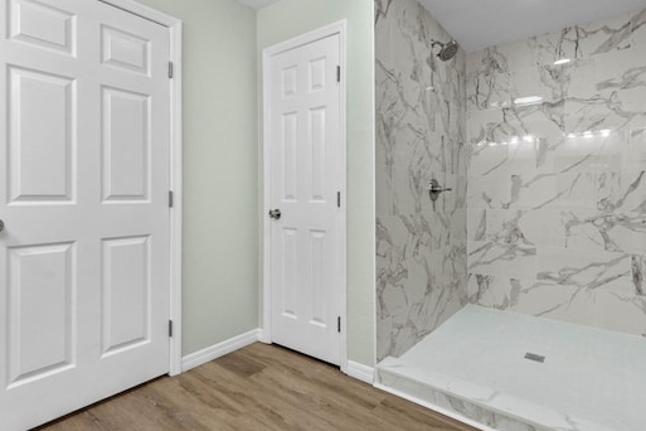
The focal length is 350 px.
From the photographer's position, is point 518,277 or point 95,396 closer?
point 95,396

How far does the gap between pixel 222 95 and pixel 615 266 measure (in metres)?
3.24

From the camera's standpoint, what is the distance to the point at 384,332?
2.12 m

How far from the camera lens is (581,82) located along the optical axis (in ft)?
8.82

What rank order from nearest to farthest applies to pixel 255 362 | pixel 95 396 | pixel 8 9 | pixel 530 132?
pixel 8 9, pixel 95 396, pixel 255 362, pixel 530 132

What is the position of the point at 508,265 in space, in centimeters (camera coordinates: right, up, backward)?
(169, -45, -311)

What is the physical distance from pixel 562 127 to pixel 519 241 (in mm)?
1026

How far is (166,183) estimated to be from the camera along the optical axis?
212cm

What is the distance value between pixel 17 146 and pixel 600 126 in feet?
12.3

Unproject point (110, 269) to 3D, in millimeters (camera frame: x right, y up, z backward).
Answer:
(-1140, -283, -1917)

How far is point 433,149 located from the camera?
2.67 m

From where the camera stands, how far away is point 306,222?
237 centimetres

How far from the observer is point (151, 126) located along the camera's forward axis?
80.2 inches

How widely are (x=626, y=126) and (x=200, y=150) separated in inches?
124

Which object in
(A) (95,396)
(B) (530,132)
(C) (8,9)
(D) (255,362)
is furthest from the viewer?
(B) (530,132)

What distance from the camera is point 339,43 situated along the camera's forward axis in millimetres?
2126

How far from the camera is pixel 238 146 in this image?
2516mm

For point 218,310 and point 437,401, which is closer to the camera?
point 437,401

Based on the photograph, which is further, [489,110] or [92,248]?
[489,110]

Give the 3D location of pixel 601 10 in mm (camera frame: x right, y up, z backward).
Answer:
(2094, 1540, -2448)

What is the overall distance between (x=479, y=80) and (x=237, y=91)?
226cm

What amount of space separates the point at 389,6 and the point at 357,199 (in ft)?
4.05

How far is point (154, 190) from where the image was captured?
81.4 inches
